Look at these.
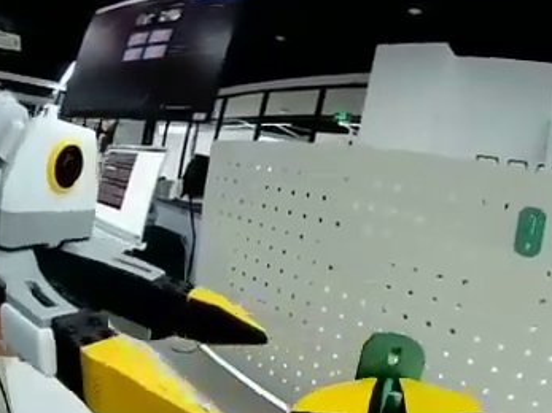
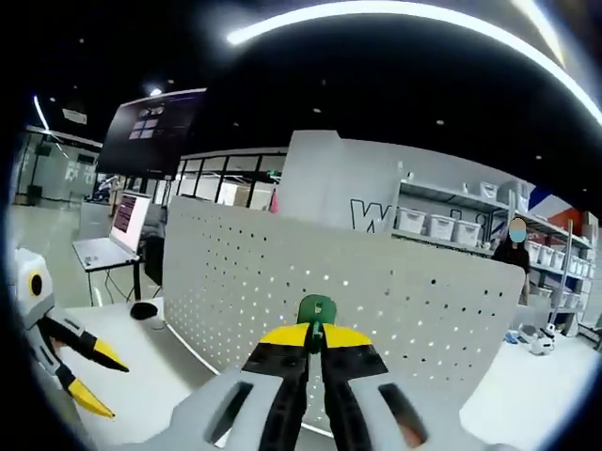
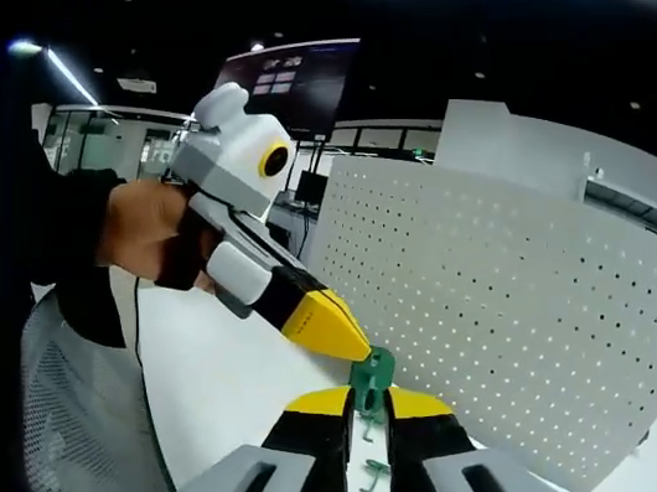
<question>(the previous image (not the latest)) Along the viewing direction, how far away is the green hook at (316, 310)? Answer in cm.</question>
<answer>Somewhere near 12 centimeters.</answer>
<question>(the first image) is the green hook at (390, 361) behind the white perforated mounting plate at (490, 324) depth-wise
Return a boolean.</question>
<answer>False</answer>
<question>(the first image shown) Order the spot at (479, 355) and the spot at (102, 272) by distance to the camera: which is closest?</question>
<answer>It looks like the spot at (102, 272) is nearer.</answer>
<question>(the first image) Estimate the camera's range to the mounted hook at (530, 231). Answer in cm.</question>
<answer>The depth is 23 centimeters.</answer>
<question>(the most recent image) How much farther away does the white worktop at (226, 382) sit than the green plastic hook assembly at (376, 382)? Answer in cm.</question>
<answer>21 centimeters behind.</answer>
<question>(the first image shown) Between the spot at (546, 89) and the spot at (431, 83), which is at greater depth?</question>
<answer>The spot at (431, 83) is more distant.</answer>
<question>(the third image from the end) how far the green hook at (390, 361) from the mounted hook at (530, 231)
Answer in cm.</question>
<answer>Around 21 centimeters, point to point.</answer>
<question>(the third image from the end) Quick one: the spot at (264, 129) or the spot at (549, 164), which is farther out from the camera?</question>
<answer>The farther one is the spot at (264, 129).</answer>
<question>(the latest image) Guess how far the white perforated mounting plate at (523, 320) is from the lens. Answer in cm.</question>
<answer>Its depth is about 24 centimeters.</answer>
